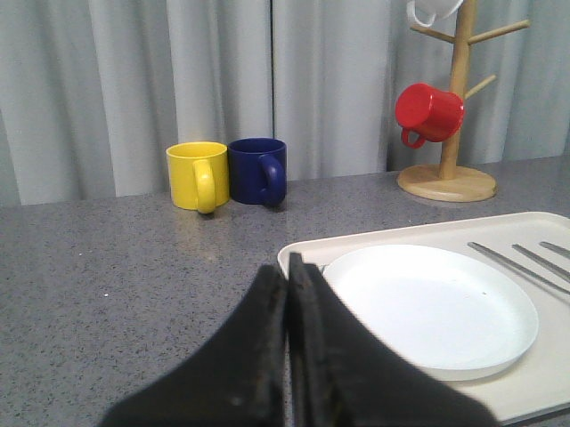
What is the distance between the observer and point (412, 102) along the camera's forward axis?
0.613 meters

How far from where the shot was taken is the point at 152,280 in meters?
0.461

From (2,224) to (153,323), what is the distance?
339 mm

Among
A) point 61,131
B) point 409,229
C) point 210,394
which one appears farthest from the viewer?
point 61,131

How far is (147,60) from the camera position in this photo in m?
0.655

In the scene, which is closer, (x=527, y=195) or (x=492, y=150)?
(x=527, y=195)

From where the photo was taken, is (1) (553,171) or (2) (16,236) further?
(1) (553,171)

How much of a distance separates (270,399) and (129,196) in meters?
0.668

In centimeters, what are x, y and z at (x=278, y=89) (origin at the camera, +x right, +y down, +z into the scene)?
(-1.2, -16.3, 68.1)

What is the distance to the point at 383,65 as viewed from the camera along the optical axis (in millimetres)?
701

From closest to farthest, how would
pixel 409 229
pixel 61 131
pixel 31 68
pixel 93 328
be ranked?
pixel 93 328 → pixel 409 229 → pixel 31 68 → pixel 61 131

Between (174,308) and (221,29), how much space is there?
43.3 centimetres

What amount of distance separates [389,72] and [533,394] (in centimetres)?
52.3

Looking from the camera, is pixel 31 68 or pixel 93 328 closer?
pixel 93 328

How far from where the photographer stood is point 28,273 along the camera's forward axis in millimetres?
479

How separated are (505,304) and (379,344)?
377 mm

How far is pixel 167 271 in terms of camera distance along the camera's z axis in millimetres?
476

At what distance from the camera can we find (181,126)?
0.679m

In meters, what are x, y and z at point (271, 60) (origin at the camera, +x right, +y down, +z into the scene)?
(-0.023, -0.204, 0.673)

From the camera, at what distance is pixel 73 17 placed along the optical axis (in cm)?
62.4

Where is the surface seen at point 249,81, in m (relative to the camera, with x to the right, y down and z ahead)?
(-0.056, -0.173, 0.674)

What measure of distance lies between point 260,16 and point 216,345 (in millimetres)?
632

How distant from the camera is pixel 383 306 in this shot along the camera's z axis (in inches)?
16.14
